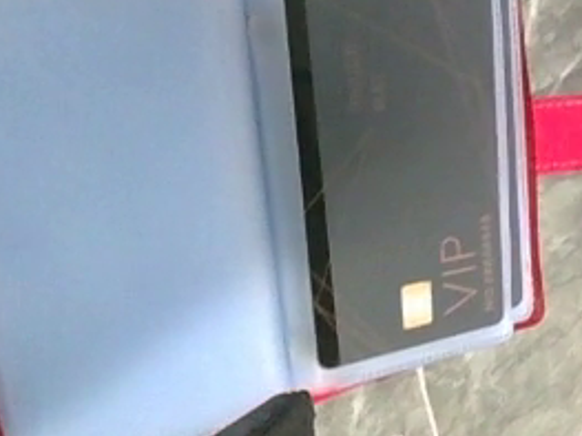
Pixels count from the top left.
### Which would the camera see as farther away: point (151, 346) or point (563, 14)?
point (563, 14)

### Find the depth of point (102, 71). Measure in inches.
7.4

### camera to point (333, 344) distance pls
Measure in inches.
8.8

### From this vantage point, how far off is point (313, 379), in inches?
8.7

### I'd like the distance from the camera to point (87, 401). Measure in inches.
7.5

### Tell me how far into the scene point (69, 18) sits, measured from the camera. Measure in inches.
7.3

